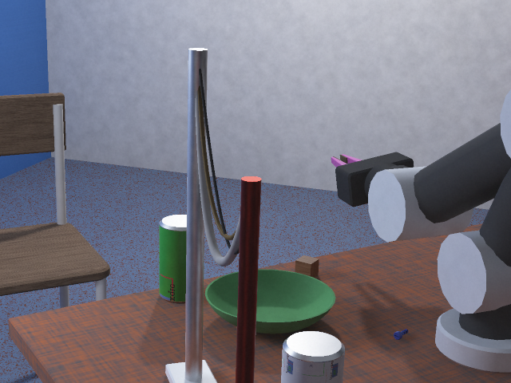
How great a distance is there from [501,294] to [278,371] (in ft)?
0.984

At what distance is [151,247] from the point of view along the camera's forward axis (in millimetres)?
3631

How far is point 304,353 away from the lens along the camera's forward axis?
0.871 meters

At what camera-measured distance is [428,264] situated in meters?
1.458

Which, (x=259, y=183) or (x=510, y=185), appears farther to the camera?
(x=510, y=185)

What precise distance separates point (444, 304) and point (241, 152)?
11.129 feet

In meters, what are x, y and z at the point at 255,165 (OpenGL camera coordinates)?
(-0.002, 0.143, -4.645)

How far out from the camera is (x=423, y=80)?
4.243 meters

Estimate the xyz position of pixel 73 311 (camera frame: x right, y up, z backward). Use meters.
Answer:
(-0.265, -0.175, -1.230)

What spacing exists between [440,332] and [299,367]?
1.112 ft

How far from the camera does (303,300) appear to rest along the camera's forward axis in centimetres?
126.3

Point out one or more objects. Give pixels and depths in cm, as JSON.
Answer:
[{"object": "bowl", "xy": [275, 300], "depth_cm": 127.6}]

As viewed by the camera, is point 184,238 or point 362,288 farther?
point 362,288

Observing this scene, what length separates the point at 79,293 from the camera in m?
3.150

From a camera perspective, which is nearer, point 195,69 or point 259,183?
point 259,183

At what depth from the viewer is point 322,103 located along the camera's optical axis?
14.550 feet

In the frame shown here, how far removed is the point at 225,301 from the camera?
49.04 inches

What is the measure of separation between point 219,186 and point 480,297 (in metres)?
3.527
